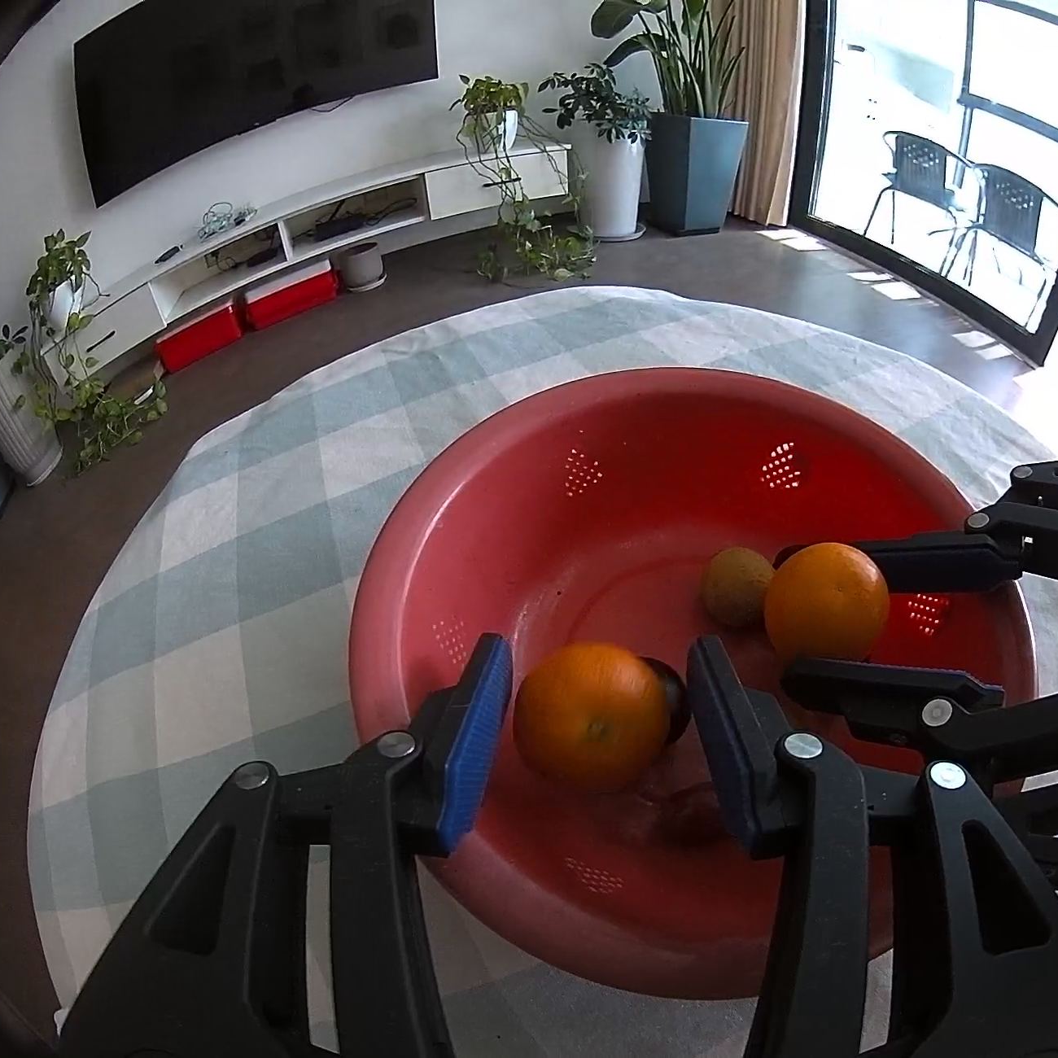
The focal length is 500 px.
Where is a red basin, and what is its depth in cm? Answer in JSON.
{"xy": [655, 456], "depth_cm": 19.1}
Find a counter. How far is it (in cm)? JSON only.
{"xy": [289, 505], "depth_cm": 21.8}
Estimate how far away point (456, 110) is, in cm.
138.3
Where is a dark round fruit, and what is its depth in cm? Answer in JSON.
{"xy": [671, 701], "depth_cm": 11.4}
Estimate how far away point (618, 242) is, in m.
1.782
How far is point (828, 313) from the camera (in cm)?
141.9
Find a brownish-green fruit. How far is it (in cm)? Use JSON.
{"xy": [736, 587], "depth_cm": 16.3}
